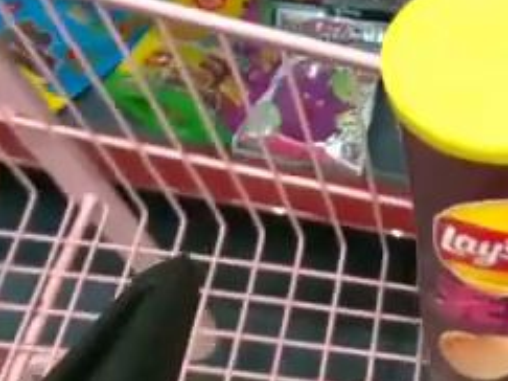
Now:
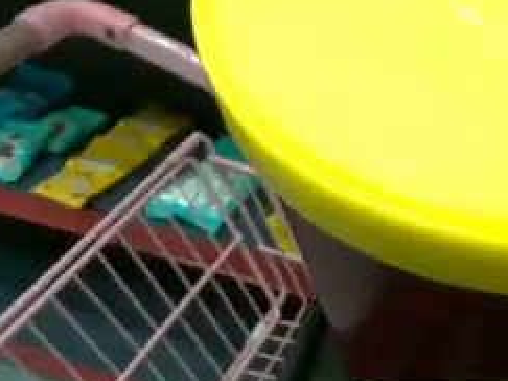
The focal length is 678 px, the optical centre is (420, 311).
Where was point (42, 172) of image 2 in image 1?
out of view
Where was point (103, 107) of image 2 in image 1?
out of view
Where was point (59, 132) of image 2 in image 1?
out of view
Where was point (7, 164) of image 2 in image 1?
out of view
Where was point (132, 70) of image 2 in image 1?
out of view
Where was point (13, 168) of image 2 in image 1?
out of view
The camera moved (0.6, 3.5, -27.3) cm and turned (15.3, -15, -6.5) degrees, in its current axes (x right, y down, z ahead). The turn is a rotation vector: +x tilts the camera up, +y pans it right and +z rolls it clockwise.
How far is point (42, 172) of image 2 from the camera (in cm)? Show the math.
Match in image 1: out of view, so can't triangulate
Estimated depth ≈ 107.1 cm
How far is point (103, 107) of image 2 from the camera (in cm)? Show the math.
Match in image 1: out of view, so can't triangulate
Estimated depth ≈ 119.2 cm
